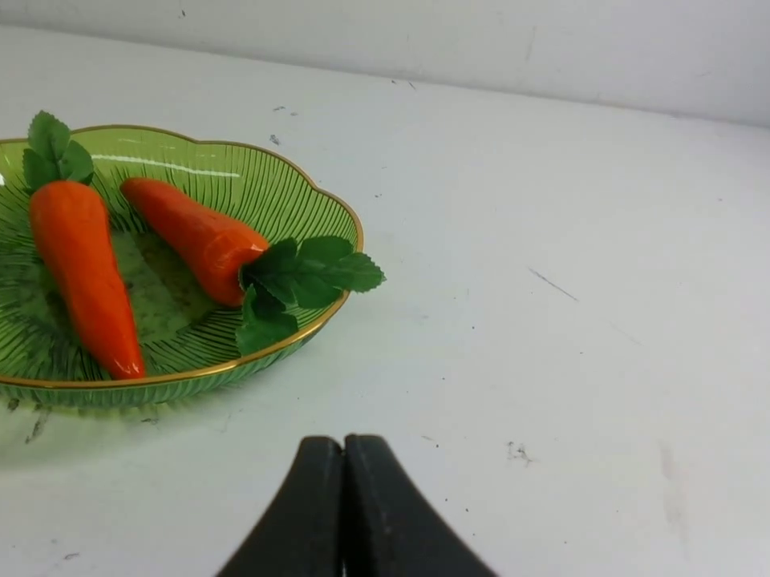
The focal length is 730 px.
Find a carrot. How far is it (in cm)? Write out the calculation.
Pixel: (70, 227)
Edge pixels: (41, 256), (111, 239)
Size in the image = √((111 - 41)² + (256 - 239)²) = 72 px
Actual size ≈ 3.7 cm
Distance from the camera = focal length × actual size / size in the image = 730 × 3.7 / 72 = 37.5 cm
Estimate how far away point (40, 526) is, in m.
0.272
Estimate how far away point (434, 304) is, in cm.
41.7
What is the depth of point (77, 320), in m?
0.341
